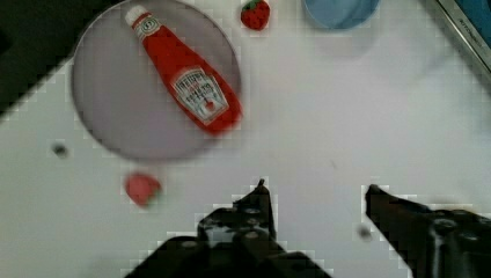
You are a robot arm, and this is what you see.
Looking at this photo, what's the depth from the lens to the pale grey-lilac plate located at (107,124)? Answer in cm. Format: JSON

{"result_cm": 52.9}

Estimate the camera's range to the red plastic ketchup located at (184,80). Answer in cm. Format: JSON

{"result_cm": 49.5}

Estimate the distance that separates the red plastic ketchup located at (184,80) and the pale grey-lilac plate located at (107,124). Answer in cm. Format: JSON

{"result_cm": 13.9}

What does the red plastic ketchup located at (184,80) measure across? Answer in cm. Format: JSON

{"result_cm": 6.4}

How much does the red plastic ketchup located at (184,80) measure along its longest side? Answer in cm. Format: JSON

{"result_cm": 21.2}

